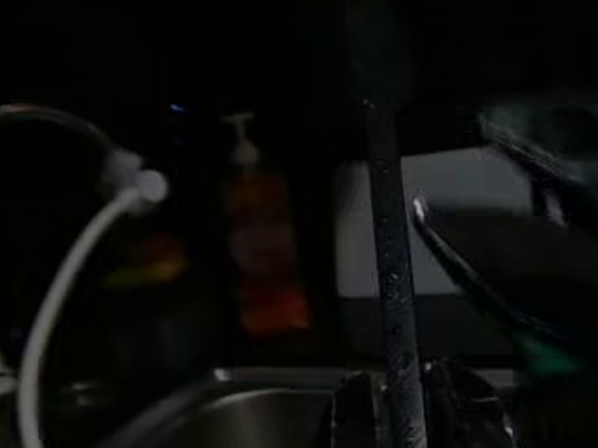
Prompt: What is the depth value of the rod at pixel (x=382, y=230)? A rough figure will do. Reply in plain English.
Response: The distance from the camera to the rod at pixel (x=382, y=230) is 11 cm.

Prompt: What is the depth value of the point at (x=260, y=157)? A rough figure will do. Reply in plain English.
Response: The distance from the camera to the point at (x=260, y=157) is 89 cm.

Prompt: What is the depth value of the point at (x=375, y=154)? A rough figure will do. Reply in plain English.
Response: The distance from the camera to the point at (x=375, y=154) is 11 cm.

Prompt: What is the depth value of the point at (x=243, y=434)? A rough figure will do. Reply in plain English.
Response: The distance from the camera to the point at (x=243, y=434) is 75 cm.

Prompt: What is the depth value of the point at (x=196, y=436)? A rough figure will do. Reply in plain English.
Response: The distance from the camera to the point at (x=196, y=436) is 73 cm.

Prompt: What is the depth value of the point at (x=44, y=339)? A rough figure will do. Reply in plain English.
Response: The distance from the camera to the point at (x=44, y=339) is 52 cm.

